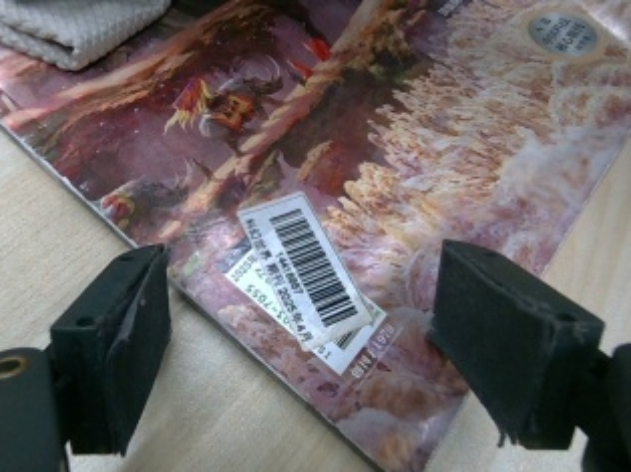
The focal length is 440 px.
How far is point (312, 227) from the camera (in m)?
0.11
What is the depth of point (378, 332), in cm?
10.2
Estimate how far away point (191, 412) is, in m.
0.10
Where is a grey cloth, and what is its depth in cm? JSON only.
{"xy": [67, 33], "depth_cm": 13.2}
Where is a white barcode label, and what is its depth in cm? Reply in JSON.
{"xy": [324, 306], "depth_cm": 10.4}
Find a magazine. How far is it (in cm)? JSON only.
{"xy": [302, 135], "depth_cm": 12.8}
